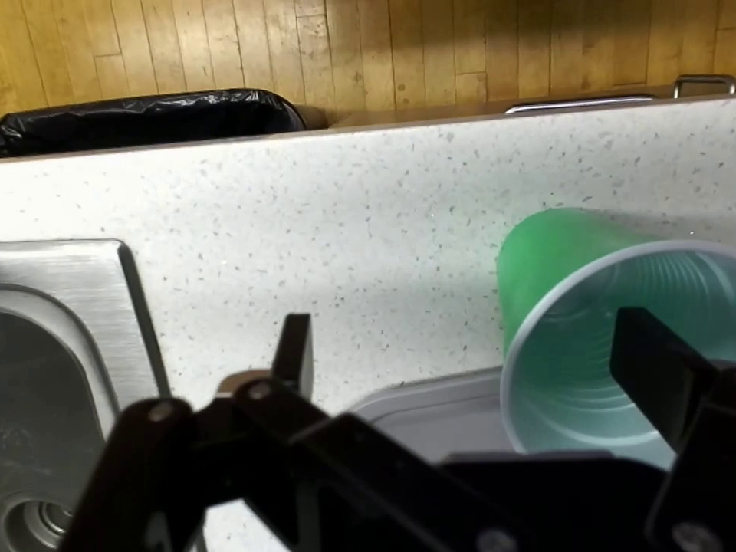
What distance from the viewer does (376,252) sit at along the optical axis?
0.283m

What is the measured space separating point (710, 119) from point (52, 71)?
122.0 centimetres

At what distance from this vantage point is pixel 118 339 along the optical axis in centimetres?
30.6

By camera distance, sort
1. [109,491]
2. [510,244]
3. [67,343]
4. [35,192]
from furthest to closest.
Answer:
[67,343], [35,192], [510,244], [109,491]

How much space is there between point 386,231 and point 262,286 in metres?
0.071

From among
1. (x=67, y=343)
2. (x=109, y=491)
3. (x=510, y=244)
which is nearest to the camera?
(x=109, y=491)

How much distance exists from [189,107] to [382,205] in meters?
0.428

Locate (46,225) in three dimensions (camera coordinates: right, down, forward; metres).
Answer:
(-0.168, -0.026, 0.289)

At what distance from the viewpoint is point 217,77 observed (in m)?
1.102

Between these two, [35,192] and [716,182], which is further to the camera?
[35,192]

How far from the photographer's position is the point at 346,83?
3.574 feet

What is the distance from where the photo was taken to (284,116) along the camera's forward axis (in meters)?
0.615

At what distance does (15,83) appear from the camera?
1.126 meters

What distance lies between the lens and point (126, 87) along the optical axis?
1.118 meters

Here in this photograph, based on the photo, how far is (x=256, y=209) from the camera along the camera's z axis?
279 millimetres

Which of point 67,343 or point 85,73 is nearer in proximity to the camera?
point 67,343

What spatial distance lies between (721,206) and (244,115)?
1.612 feet

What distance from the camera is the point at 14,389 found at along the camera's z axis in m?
0.476

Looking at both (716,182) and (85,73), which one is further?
(85,73)

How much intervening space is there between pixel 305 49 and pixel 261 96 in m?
0.527

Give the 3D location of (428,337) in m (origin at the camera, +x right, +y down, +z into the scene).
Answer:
(0.032, 0.033, 0.297)

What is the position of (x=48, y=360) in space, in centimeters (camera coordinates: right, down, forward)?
(-26.8, 7.1, 46.5)

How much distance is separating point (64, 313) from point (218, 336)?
3.45 inches
